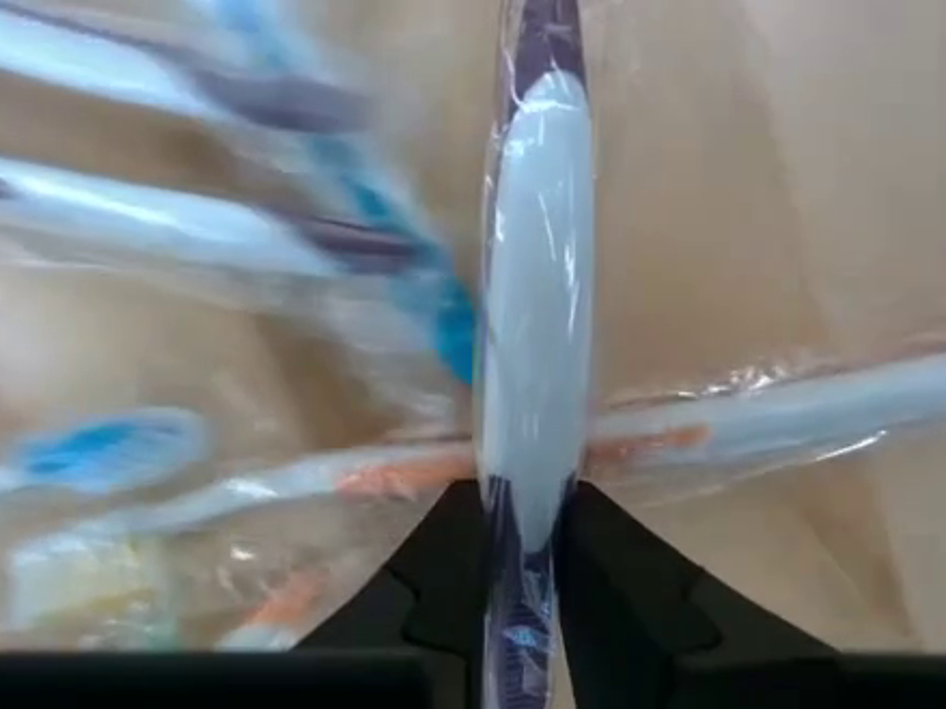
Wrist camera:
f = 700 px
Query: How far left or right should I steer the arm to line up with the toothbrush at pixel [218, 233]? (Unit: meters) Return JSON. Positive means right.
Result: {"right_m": -0.048}
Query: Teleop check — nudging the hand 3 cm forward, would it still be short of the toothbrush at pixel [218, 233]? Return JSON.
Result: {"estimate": false}
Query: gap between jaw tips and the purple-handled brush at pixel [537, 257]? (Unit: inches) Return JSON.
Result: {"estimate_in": 1.5}
